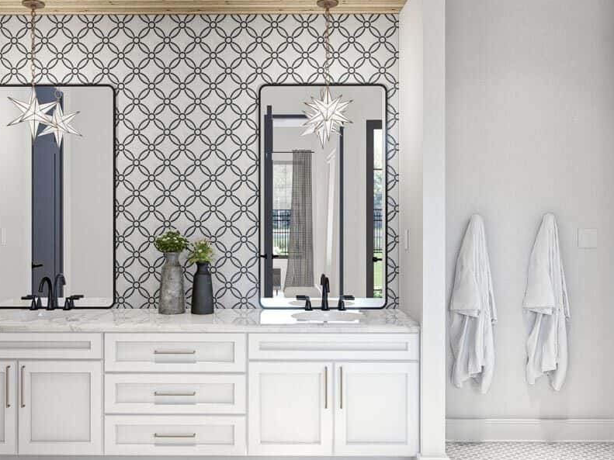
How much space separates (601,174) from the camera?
369 cm

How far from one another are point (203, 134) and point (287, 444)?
5.66 ft

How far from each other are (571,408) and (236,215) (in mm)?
2191

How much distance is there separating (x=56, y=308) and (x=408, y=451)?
202 centimetres

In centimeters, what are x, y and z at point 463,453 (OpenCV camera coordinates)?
(84, 120, 350)

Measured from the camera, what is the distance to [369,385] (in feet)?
10.2

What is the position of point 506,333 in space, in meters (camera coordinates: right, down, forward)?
(1.12, 0.59, 3.68)

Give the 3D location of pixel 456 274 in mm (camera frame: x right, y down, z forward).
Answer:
(824, 248, 3575)

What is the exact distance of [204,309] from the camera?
3345mm

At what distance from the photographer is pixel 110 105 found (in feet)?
11.6

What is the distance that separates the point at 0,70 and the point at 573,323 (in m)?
3.55

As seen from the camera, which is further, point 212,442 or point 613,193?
point 613,193

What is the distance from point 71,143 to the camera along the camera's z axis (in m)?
3.53

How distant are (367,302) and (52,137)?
203 cm

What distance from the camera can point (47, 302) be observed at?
3549mm

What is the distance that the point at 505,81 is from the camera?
144 inches

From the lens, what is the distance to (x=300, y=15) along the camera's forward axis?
358cm

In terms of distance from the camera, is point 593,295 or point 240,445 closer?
point 240,445

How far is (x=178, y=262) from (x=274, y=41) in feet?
4.45

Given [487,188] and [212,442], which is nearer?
[212,442]

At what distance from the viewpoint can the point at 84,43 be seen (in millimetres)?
3526
